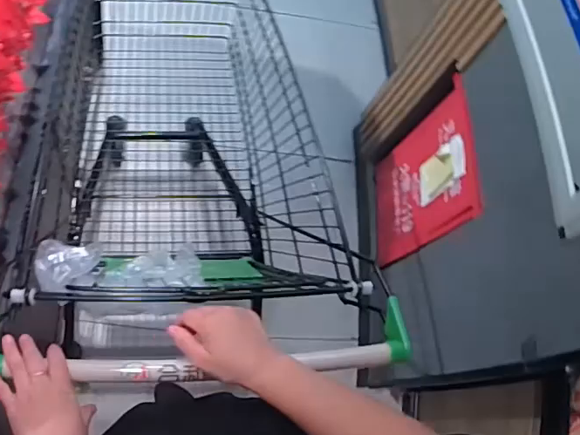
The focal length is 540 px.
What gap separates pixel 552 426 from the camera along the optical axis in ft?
3.226

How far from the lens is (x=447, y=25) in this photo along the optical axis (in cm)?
123.5

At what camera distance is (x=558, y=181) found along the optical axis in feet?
2.758

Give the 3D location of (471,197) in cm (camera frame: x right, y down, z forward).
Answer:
(41.7, -3.4, 117.1)

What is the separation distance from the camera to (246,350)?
567mm

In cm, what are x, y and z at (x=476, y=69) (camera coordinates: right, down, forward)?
(43.4, -31.1, 112.6)

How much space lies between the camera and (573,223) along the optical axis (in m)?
0.801

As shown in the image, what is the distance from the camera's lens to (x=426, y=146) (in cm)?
141.4

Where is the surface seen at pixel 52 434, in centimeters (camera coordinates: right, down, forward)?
(-22.5, 23.0, 47.5)

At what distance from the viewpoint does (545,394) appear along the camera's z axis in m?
1.032

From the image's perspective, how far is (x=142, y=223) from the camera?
1.314 meters

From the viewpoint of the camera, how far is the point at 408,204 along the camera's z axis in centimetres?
147.3
